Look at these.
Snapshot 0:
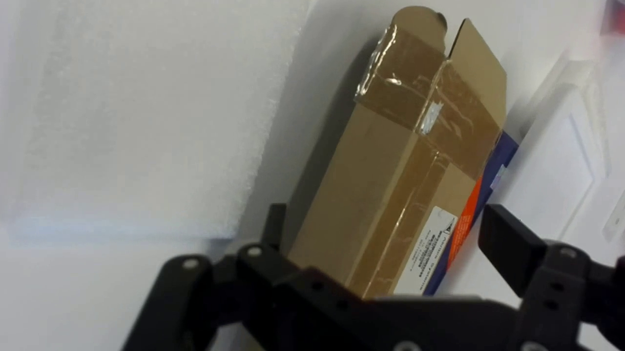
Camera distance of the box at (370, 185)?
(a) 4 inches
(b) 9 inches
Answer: b
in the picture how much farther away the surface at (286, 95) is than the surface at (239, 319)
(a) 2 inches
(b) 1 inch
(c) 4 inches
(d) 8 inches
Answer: c
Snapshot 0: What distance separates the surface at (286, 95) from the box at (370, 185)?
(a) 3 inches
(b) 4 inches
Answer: a
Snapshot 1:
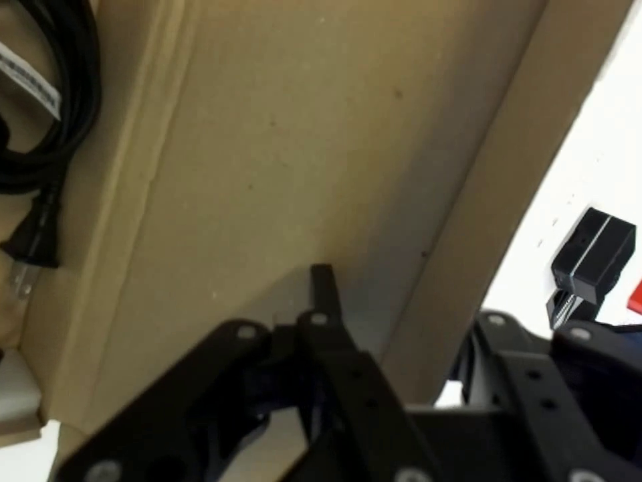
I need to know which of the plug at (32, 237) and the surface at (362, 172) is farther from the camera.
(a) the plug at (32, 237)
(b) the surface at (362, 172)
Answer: a
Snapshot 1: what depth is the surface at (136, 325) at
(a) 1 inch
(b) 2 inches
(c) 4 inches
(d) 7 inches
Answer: d
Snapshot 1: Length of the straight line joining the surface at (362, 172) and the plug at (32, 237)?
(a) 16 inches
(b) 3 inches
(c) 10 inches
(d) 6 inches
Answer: d
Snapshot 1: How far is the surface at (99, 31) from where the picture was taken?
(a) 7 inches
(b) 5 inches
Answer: a
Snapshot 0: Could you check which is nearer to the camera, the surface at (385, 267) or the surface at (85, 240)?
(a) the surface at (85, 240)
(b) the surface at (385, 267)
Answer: a
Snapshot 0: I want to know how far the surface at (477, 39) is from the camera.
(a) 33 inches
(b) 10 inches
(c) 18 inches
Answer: b
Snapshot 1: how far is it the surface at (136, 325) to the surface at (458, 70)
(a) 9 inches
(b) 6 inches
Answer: b
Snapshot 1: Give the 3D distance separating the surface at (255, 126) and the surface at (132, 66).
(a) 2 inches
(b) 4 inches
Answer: a
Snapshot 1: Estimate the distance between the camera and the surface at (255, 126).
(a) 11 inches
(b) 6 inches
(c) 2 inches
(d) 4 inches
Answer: b
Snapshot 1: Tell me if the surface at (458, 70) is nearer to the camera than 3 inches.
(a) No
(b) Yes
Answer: a
